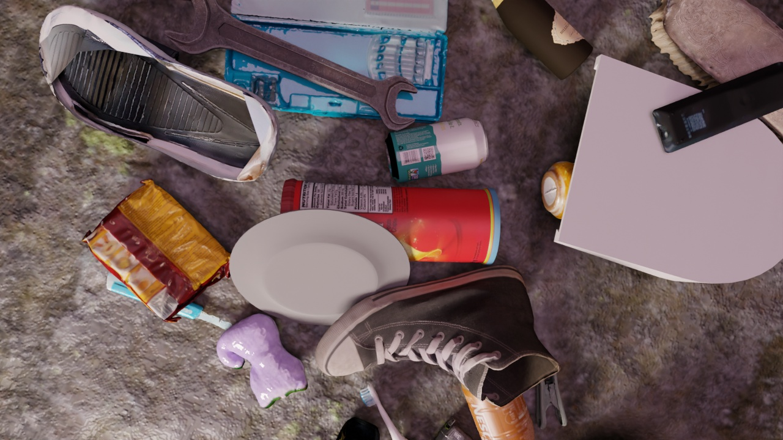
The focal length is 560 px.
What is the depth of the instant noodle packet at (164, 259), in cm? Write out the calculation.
Edge pixels: (115, 206), (201, 292)
True span parallel to the image plane ≈ 12.7 cm
Span in pixels = √((201 - 115)² + (292 - 206)²) = 122 px
Depth = focal length × true span / span in pixels = 560 × 12.7 / 122 = 58.3 cm
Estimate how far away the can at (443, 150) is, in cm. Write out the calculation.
Edge pixels: (387, 158), (486, 138)
True span parallel to the image plane ≈ 10.6 cm
Span in pixels = √((486 - 387)² + (158 - 138)²) = 101 px
Depth = focal length × true span / span in pixels = 560 × 10.6 / 101 = 58.8 cm
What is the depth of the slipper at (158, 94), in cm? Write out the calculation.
Edge pixels: (39, 36), (270, 160)
True span parallel to the image plane ≈ 26.4 cm
Span in pixels = √((270 - 39)² + (160 - 36)²) = 262 px
Depth = focal length × true span / span in pixels = 560 × 26.4 / 262 = 56.4 cm
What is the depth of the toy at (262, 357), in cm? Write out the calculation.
Edge pixels: (236, 323), (284, 396)
True span parallel to the image plane ≈ 9.6 cm
Span in pixels = √((284 - 236)² + (396 - 323)²) = 87 px
Depth = focal length × true span / span in pixels = 560 × 9.6 / 87 = 61.8 cm
